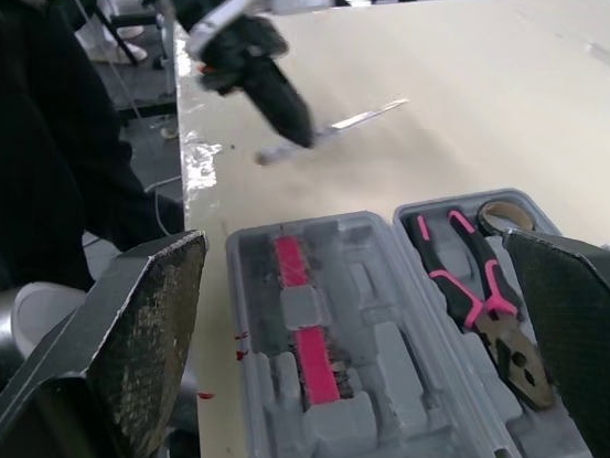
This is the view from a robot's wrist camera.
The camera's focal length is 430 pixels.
[INFO] depth order the point at <237, 193> vs the point at <135, 392> - farther: The point at <237, 193>
[INFO] 3D dist the point at <271, 216> to the point at <527, 223>: 0.203m
[INFO] the point at <420, 355> → the point at <212, 64> length: 0.241m
[INFO] depth order the point at <527, 223> vs the point at <420, 355> - farther: The point at <527, 223>
[INFO] closer to camera (the point at <603, 441> vs the point at <271, 216>): The point at <603, 441>
[INFO] the point at <212, 64> depth: 0.307m
